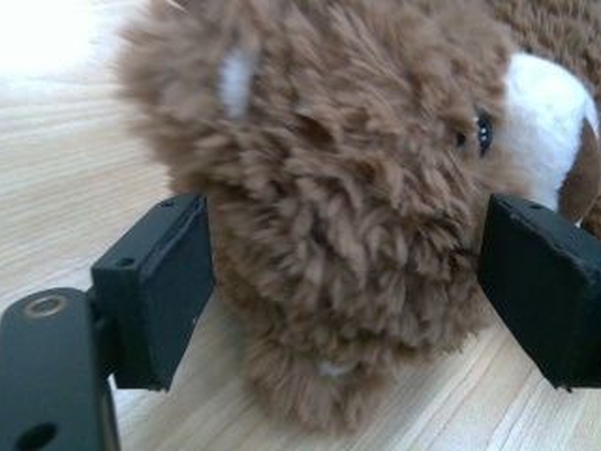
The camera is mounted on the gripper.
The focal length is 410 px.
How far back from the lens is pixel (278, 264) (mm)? 116 millimetres.
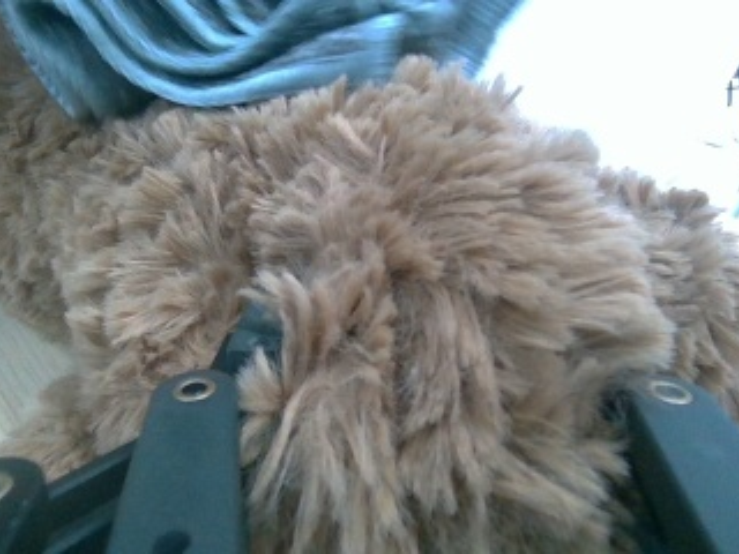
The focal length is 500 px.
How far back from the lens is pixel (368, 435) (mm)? 65 millimetres.
